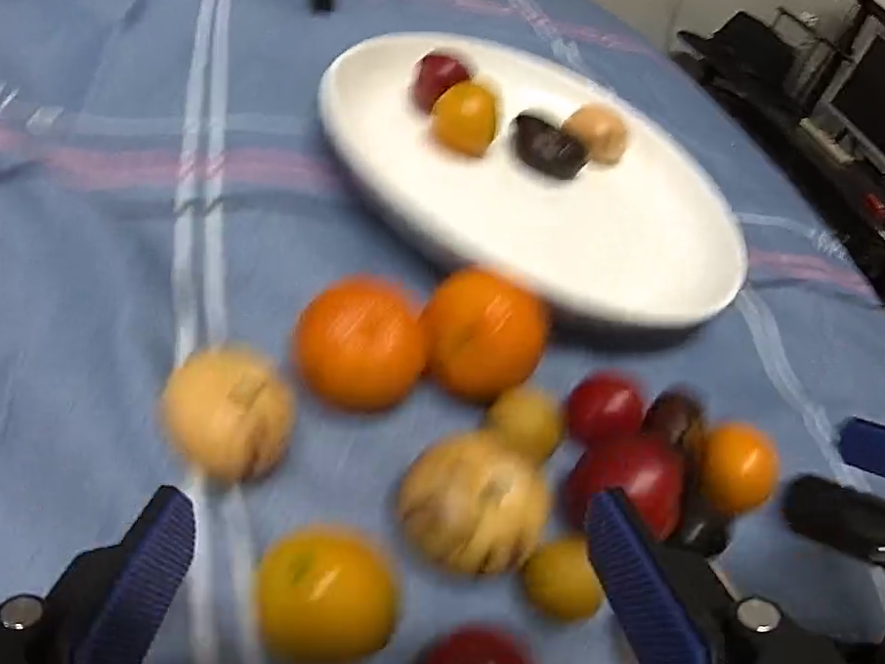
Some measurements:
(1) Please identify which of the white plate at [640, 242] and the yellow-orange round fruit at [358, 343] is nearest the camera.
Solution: yellow-orange round fruit
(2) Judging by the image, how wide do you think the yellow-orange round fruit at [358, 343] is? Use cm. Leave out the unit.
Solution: 4.4
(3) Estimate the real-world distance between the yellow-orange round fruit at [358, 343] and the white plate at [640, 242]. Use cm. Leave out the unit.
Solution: 21.5
